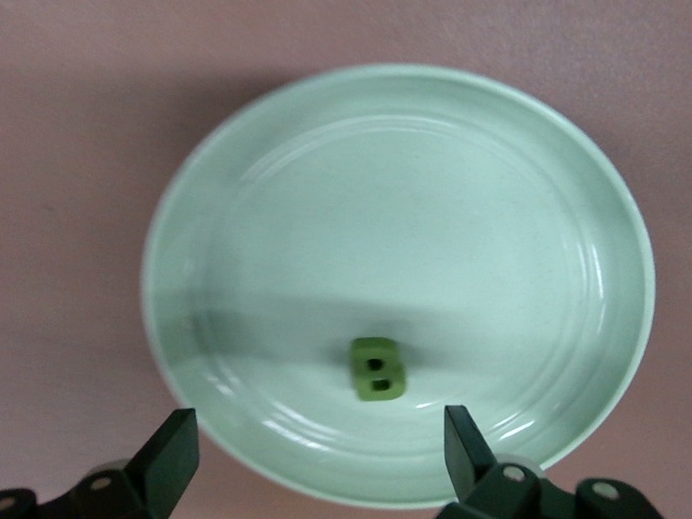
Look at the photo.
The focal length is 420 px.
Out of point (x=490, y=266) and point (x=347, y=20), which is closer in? point (x=347, y=20)
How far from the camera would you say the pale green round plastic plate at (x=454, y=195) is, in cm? 16.6 cm
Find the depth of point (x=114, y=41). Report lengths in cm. 15.9 cm
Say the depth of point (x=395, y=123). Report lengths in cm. 15.5 cm
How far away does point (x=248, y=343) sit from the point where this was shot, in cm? 19.7 cm
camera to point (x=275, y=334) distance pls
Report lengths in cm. 19.6 cm
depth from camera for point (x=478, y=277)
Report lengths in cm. 17.8 cm
